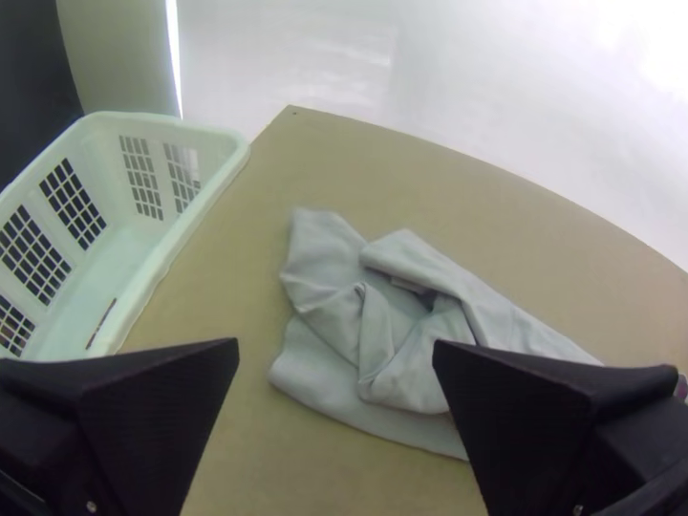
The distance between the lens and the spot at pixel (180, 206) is 56 centimeters.
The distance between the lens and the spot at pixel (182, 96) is 72 centimeters.
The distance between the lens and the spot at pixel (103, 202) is 55 centimeters.
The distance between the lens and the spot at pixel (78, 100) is 82 centimeters.
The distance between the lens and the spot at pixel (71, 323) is 47 centimeters.
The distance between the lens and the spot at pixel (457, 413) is 9 centimeters.
